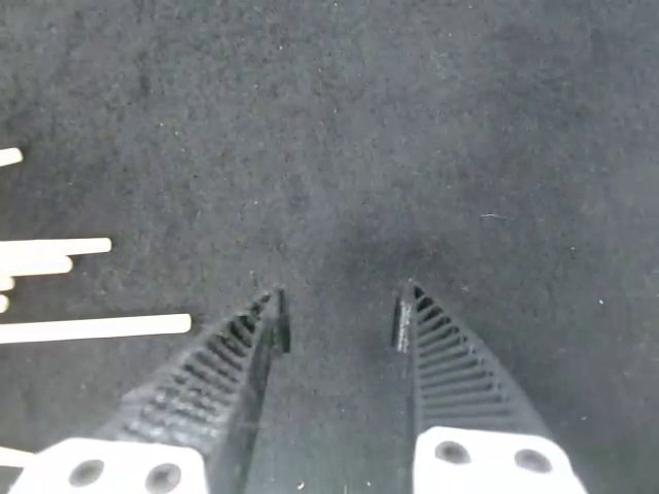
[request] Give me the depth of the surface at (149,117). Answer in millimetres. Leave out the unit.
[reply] 162
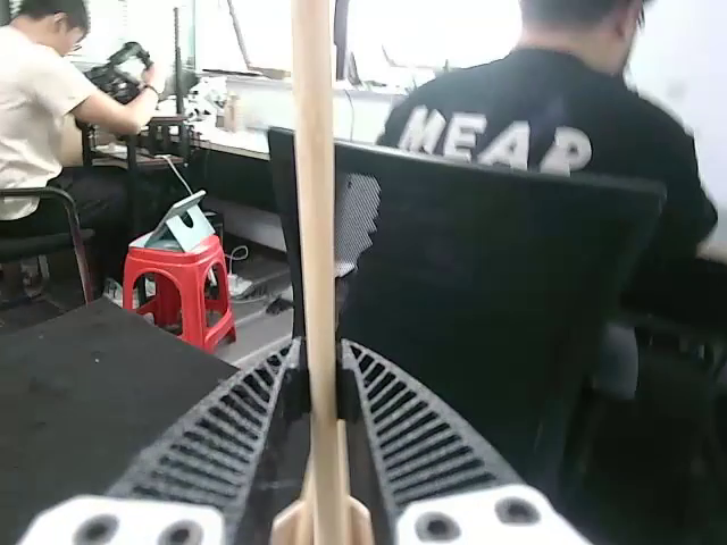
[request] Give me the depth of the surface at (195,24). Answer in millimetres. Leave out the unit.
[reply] 2598
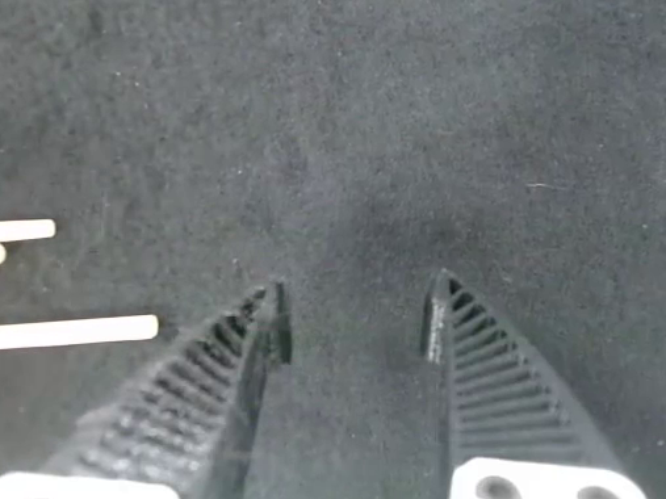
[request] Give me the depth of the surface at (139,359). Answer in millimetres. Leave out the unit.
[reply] 157
